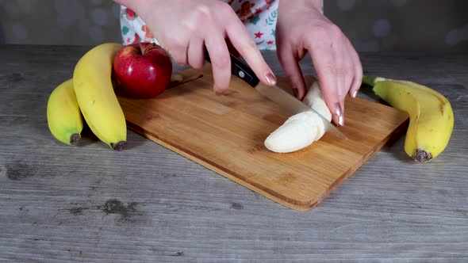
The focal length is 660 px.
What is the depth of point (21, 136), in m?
0.802
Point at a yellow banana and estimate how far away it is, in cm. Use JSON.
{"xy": [100, 95], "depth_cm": 77.3}
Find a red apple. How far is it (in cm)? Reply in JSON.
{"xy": [142, 70], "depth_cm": 86.1}
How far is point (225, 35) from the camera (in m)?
0.764
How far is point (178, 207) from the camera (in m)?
0.669
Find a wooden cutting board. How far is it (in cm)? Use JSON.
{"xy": [247, 133], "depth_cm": 78.6}
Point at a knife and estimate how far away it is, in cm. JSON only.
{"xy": [274, 93], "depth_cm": 82.6}
